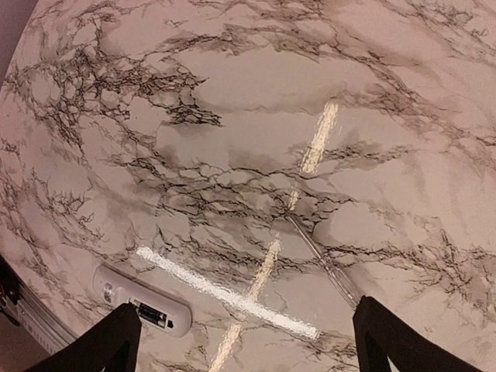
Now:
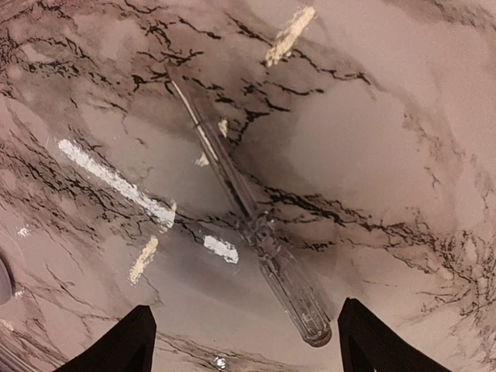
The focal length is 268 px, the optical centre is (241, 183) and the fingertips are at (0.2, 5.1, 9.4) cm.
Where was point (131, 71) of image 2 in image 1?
[270, 213]
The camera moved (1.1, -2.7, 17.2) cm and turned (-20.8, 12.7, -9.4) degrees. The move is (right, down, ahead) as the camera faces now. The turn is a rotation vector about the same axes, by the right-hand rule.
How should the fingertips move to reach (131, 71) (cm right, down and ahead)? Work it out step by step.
In image 1: (270, 213)
Lens distortion: too large to triangulate
Estimated depth ≈ 8.2 cm
Right of the camera ≈ -3.8 cm
Down from the camera ≈ -3.9 cm
From the fingertips = (right, down, depth) - fingertips = (-3.8, -3.9, 8.2) - (0.2, 5.1, 9.4) = (-4.0, -9.0, -1.2) cm
Is that point where the fingertips would close? no
